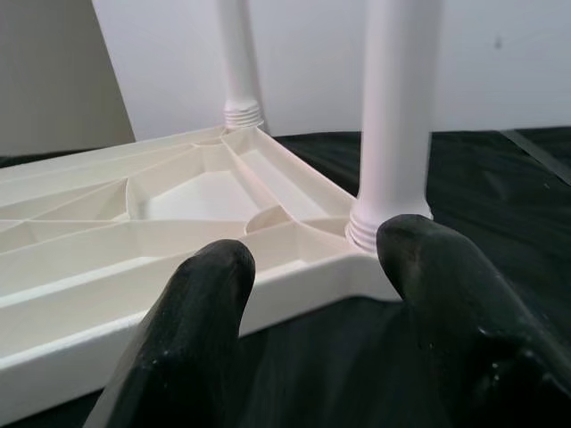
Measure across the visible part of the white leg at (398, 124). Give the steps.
Actual size ~ 3.6 cm
Endpoints: (364, 121), (430, 128)
Size in pixels = sqrt((430 - 364)**2 + (128 - 121)**2) = 66 px
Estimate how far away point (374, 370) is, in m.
0.177
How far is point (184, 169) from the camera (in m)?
0.411
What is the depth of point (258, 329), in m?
0.210
